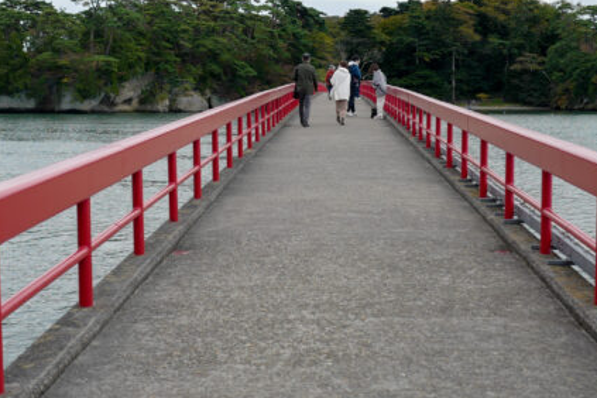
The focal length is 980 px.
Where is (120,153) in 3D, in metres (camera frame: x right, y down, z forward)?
(-1.22, -0.32, 6.82)

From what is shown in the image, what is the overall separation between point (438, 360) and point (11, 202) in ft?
7.77

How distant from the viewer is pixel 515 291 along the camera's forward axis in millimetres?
7053

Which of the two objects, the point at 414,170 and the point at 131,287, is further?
the point at 414,170

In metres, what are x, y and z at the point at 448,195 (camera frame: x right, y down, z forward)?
(1.90, -0.05, 12.43)

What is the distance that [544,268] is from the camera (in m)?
7.46

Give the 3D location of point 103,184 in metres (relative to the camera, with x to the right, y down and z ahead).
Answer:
(-1.23, -0.10, 6.32)

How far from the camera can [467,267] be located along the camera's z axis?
791 centimetres

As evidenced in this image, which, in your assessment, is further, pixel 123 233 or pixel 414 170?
pixel 123 233

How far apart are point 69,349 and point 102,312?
2.74 ft

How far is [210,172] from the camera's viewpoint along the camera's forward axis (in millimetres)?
13262

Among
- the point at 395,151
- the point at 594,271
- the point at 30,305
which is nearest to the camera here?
the point at 594,271

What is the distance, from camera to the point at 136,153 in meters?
7.33

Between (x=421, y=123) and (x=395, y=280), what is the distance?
14.3 meters

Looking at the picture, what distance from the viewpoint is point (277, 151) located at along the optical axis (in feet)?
61.6

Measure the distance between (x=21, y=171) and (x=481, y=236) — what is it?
42.0 m

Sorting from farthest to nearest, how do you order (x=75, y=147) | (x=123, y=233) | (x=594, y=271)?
(x=75, y=147), (x=123, y=233), (x=594, y=271)

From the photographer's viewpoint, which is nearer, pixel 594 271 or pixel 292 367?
pixel 292 367

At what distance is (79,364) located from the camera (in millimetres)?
5390

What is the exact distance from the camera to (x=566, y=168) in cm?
652

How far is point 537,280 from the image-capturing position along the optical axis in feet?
24.3

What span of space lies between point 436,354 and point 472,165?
8.32 meters

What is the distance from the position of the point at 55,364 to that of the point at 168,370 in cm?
57
